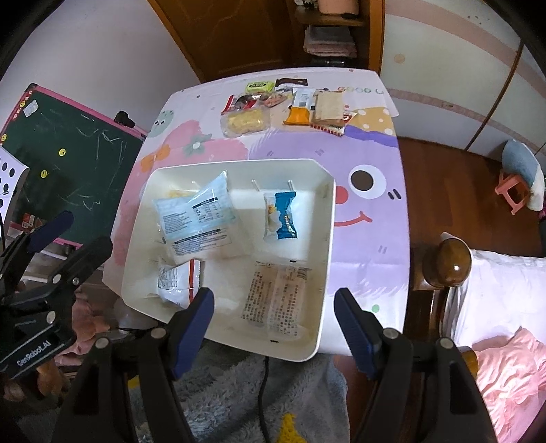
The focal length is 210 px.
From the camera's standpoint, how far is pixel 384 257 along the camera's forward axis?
285 millimetres

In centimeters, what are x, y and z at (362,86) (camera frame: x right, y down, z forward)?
(21.9, -33.8, 40.9)

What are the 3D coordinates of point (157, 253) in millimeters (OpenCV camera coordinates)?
(-222, 58, 359)

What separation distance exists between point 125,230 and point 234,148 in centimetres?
33.6

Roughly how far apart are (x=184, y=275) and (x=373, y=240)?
0.975 ft

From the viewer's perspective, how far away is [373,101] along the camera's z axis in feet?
1.268

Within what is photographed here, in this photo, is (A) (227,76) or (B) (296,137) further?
(A) (227,76)

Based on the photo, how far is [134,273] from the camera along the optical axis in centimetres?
30.2

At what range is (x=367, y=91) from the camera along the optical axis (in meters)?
0.400

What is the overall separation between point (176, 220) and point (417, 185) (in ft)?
3.891

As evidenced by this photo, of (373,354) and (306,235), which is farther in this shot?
(306,235)

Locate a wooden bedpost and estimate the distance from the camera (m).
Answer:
[448, 263], 0.337 m

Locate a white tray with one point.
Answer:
(326, 239)

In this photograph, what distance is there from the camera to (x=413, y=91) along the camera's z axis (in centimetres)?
72.4

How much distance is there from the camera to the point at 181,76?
124.7 centimetres

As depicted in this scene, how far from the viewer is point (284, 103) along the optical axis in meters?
0.437

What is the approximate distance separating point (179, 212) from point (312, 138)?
276 millimetres

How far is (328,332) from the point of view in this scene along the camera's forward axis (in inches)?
10.58

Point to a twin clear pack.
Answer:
(276,294)

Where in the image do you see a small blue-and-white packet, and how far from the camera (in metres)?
[281, 215], 0.317 metres

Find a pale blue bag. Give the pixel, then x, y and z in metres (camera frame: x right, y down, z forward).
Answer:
(196,212), at (-0.116, -0.015, 0.304)

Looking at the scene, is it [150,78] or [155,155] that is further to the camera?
[150,78]
